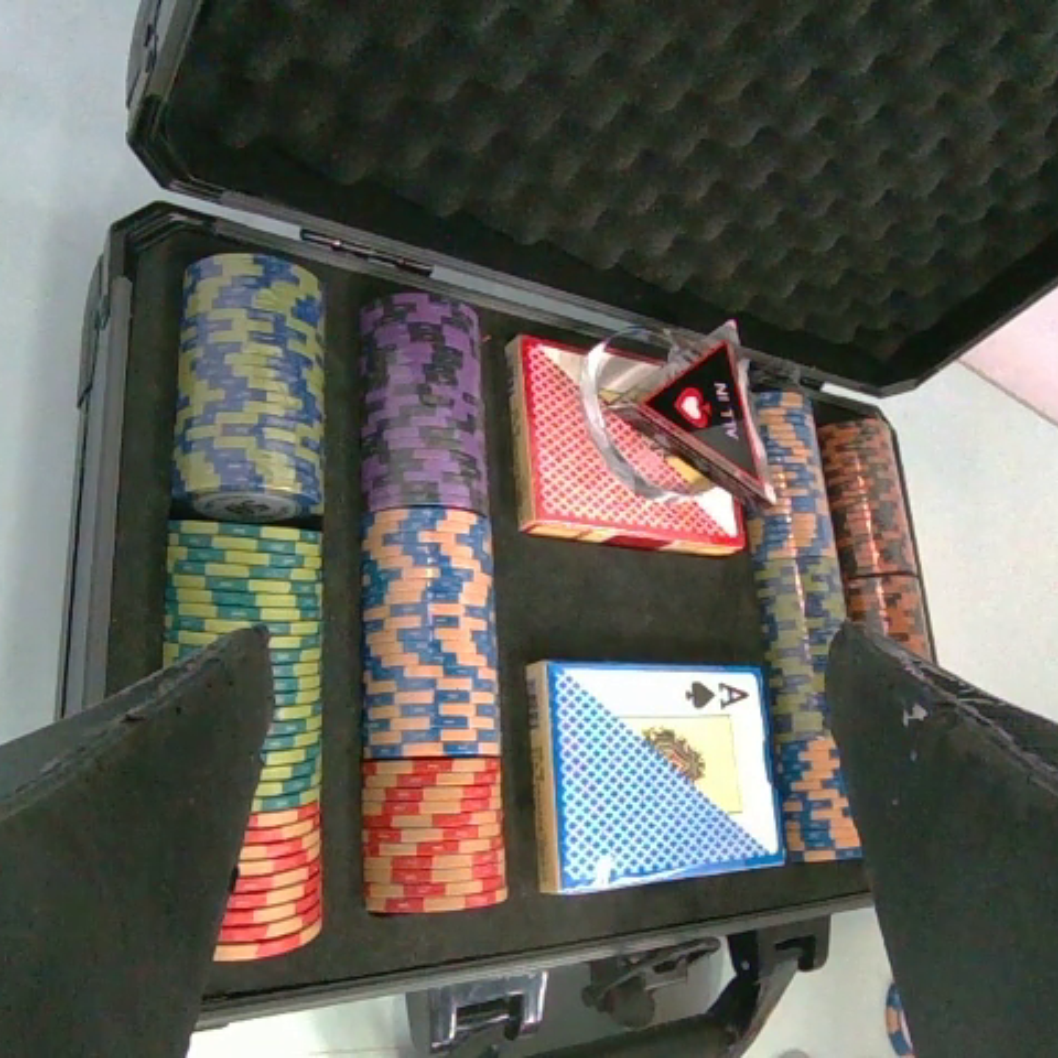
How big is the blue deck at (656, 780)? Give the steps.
Actual size: about 6.5 cm
Edge pixels: (647, 663), (664, 881)
Apparent size = sqrt((664 - 647)^2 + (881 - 663)^2) = 219 px
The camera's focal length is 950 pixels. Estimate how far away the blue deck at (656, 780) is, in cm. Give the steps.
Depth = focal length * actual size / apparent size = 950 * 6.5 / 219 = 28.2 cm
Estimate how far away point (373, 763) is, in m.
0.24
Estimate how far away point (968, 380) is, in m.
0.60
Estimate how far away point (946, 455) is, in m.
0.56
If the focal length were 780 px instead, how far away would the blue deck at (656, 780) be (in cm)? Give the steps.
Depth = focal length * actual size / apparent size = 780 * 6.5 / 219 = 23.2 cm
